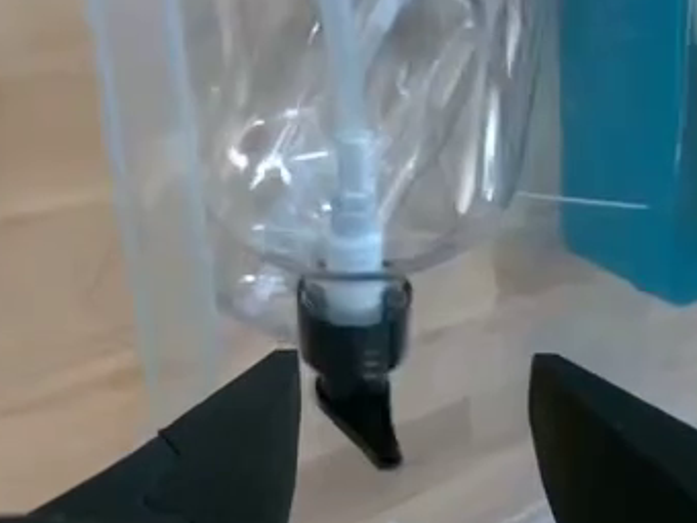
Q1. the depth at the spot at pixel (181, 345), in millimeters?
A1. 260 mm

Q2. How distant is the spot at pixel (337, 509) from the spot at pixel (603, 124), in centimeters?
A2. 22.0 cm

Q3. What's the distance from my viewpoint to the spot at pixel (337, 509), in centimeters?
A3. 31.8 cm

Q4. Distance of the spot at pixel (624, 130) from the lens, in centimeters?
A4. 29.2 cm

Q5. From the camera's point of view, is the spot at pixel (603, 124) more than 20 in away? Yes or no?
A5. no

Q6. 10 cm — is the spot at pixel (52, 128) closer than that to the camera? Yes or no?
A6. no

